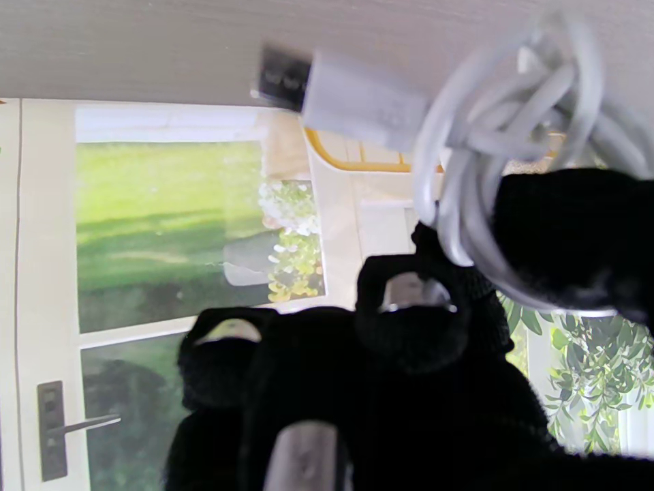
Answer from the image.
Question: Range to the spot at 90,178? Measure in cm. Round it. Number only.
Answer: 36

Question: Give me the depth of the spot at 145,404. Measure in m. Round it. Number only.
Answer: 0.34

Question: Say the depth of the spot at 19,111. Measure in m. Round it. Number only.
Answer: 0.35

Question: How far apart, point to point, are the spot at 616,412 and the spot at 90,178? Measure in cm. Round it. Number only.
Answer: 85

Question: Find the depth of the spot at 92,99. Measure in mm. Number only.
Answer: 353

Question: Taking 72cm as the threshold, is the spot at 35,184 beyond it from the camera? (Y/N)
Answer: N

